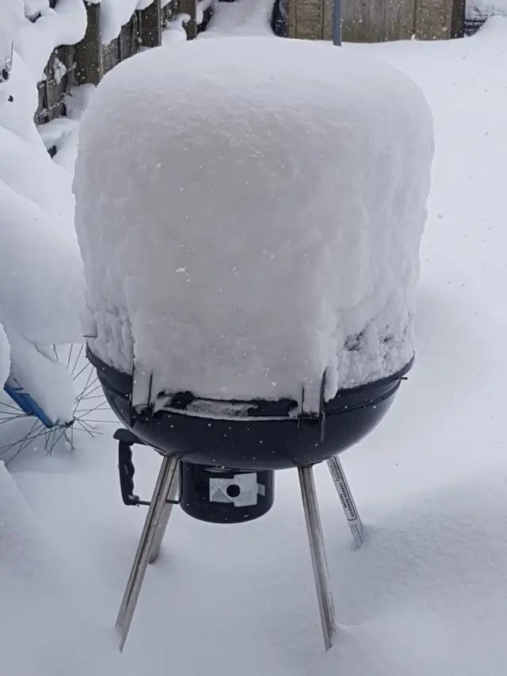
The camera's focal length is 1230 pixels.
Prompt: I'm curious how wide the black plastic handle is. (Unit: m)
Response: roughly 0.03 m

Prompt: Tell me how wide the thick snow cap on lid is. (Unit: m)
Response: About 0.57 m across.

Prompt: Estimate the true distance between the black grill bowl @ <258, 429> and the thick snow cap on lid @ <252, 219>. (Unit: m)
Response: Straight line: 0.34 m.

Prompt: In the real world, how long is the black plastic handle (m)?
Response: Looks like 0.13 m.

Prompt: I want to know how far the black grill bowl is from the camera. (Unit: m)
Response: The depth is 1.95 m.

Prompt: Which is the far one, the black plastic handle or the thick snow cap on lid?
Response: Looks like the black plastic handle.

